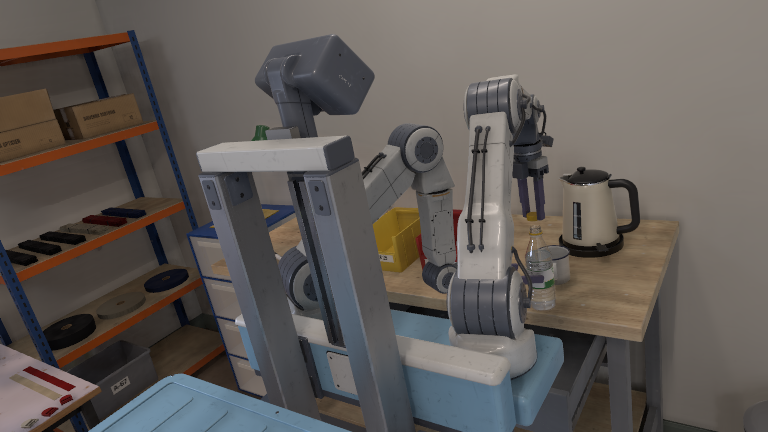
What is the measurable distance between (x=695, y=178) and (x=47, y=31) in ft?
9.546

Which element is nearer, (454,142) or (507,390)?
(507,390)

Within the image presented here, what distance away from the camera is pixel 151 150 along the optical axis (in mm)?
3087

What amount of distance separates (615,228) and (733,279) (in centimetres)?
44.2

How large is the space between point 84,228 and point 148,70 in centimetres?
88.4

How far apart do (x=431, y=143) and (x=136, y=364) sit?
7.615 ft

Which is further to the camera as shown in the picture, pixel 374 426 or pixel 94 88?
pixel 94 88

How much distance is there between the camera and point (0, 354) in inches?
80.08

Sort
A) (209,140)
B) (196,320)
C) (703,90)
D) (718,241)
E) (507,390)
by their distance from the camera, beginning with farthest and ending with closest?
(196,320)
(209,140)
(718,241)
(703,90)
(507,390)

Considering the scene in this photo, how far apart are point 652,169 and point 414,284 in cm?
80.7

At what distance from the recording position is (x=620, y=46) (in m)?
1.562

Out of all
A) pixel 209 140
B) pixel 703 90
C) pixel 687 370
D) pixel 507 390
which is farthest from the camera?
pixel 209 140

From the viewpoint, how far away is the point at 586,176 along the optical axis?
1.513 meters

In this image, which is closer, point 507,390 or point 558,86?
point 507,390

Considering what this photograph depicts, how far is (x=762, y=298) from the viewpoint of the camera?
1.609 metres

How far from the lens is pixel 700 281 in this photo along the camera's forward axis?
1689mm

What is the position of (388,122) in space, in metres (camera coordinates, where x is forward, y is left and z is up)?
(2.110, -0.018, 0.366)

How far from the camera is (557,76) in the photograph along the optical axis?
5.549ft

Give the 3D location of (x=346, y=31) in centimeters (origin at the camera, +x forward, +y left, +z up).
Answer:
(205.7, 14.3, 70.5)

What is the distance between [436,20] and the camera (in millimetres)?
1841

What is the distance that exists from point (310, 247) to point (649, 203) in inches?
51.39

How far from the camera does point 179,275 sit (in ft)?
9.592

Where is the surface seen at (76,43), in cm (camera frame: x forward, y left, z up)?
(234.3, 133.7, 75.0)
